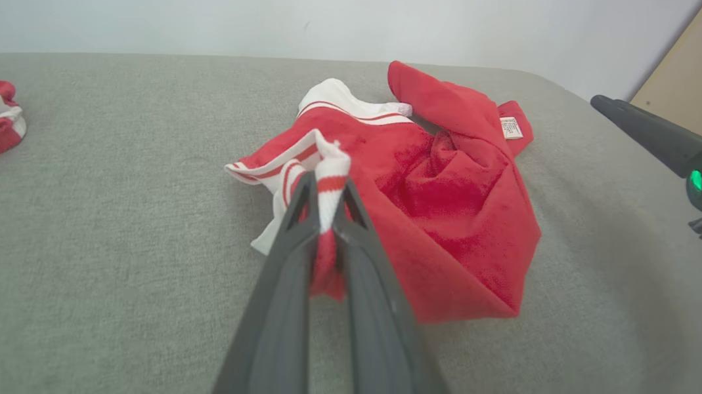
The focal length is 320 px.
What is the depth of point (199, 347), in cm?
16.0
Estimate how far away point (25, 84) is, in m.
0.302
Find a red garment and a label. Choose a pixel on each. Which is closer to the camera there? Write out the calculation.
Red garment: at (439, 183), depth ≈ 22.6 cm
Label: at (512, 124), depth ≈ 34.2 cm
Comparison: 22.6 < 34.2
Closer: red garment
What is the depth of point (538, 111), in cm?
44.7
